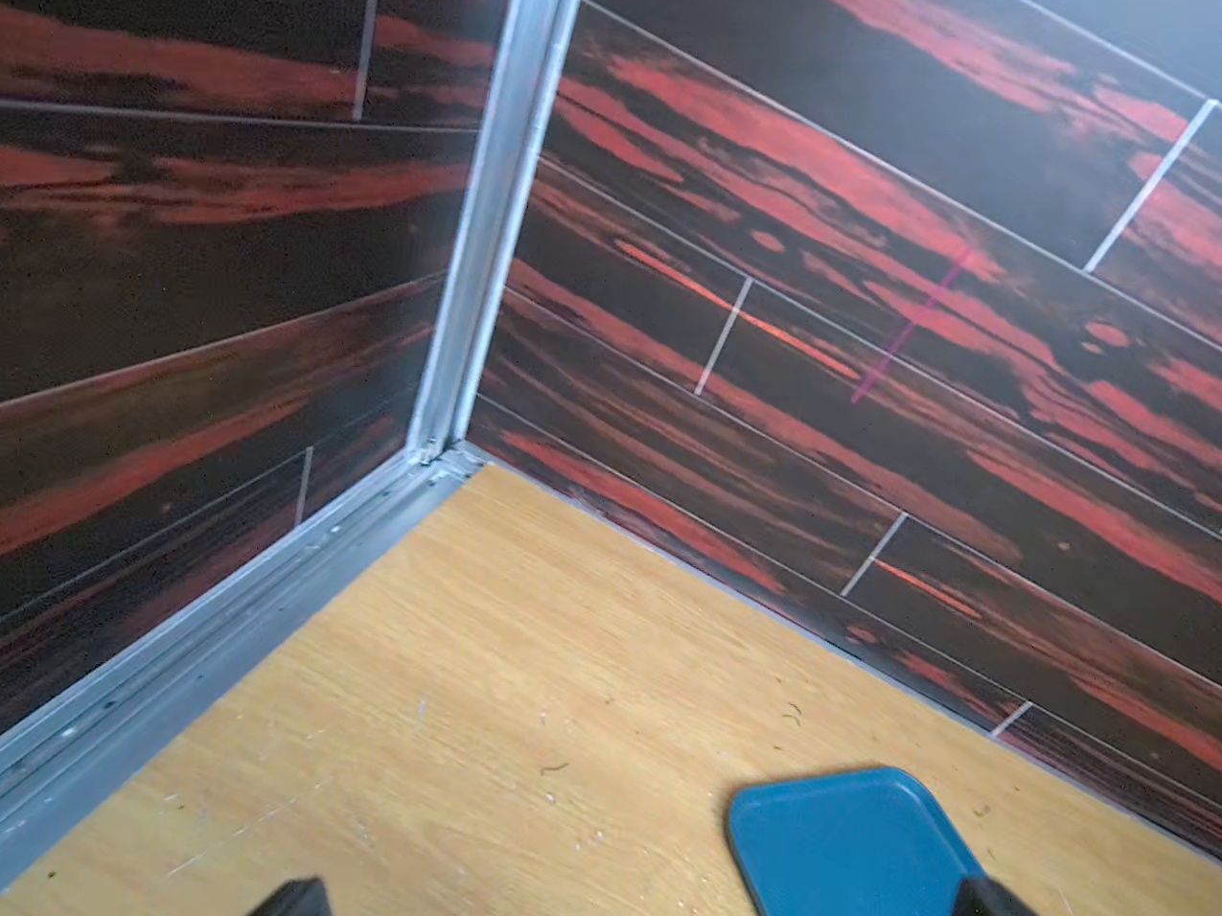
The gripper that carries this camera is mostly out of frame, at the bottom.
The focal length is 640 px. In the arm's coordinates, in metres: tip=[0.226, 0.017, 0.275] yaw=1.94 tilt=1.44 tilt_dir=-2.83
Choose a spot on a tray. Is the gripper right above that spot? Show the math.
Tray: at (830, 861)
Spot straight below the gripper: below the image
Error right in the image: about 0.271 m
Error up in the image: about 0.213 m
Image right, in the arm's axes = (cos(yaw), sin(yaw)) = (cos(1.94), sin(1.94)) = (-0.361, 0.933)
Image up, in the arm's axes = (-sin(yaw), cos(yaw)) = (-0.933, -0.361)
Move = error right * image right + error up * image up = 0.271 * (-0.361, 0.933) + 0.213 * (-0.933, -0.361) = (-0.297, 0.176) m
Target = tip + move = (0.226, 0.017) + (-0.297, 0.176) = (-0.071, 0.193) m
Distance to move = sqrt((-0.297)^2 + 0.176^2) = 0.345 m
Lined up (within 0.02 m)? 0.345 >= 0.02, so no
